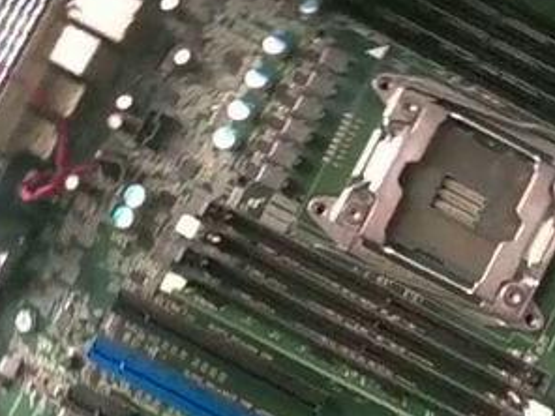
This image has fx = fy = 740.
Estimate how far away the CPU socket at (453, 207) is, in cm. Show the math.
Physical span: about 7.1 cm
Edges: (423, 276), (497, 112)
Span in the image = sqrt((497 - 423)^2 + (276 - 112)^2) = 180 px
Depth = focal length * physical span / span in the image = 740 * 7.1 / 180 = 29.2 cm
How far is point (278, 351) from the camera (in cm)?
29.3
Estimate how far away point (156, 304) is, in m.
0.289
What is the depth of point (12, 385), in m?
0.290
